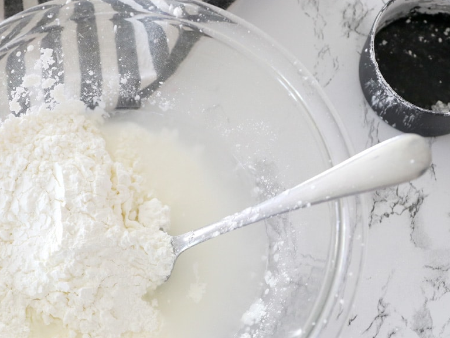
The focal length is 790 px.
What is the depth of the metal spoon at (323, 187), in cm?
34.5
